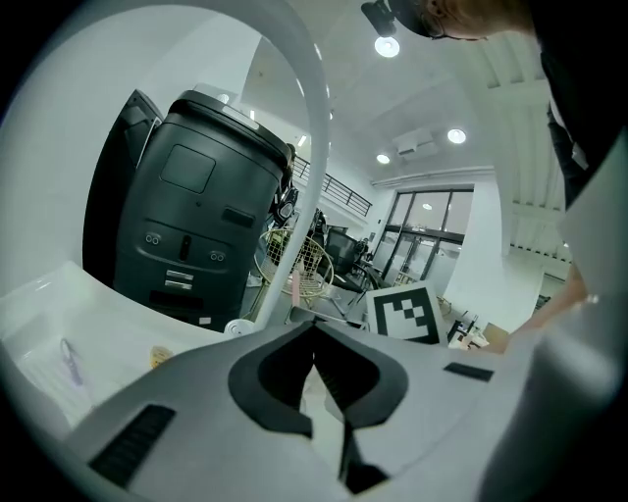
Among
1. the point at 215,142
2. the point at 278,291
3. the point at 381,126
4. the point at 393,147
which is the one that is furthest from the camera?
the point at 393,147

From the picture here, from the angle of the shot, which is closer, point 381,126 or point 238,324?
point 238,324

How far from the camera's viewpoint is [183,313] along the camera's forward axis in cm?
44.3

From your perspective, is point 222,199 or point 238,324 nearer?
point 238,324

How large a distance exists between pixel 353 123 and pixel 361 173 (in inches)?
94.37

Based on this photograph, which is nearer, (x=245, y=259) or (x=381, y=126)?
(x=245, y=259)

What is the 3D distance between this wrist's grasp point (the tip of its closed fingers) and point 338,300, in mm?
2327

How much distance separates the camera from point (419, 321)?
0.107m

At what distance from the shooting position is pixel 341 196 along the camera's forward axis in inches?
242.64

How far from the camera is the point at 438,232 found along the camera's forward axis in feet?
12.961

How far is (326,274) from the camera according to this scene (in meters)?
1.548

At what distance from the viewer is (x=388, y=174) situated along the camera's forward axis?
5.795 meters

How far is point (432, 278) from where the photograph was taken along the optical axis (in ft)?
12.492

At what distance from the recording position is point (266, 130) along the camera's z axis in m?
0.399

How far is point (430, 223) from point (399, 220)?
1.281 m

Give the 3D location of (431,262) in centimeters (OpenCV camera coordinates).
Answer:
(376.0, 38.1, 398.1)

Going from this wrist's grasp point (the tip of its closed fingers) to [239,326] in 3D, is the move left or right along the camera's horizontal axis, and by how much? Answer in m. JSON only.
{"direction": "left", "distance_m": 0.109}

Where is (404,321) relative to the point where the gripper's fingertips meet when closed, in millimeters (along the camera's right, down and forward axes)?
(74, 10, 3)

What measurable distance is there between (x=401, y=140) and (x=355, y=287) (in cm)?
528.2

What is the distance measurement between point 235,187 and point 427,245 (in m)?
5.599

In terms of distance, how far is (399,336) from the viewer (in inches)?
4.26

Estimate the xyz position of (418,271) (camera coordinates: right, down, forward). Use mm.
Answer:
(3483, 688, 4275)

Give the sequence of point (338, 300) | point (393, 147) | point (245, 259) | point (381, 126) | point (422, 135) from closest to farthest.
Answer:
point (245, 259), point (338, 300), point (422, 135), point (381, 126), point (393, 147)

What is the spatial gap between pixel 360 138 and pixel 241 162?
6.046 meters

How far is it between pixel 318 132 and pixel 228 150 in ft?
1.604

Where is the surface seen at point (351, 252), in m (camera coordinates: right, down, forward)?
(0.536, 0.029, 2.011)

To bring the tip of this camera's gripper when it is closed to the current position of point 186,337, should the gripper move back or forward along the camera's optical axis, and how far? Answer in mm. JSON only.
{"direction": "forward", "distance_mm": 85}
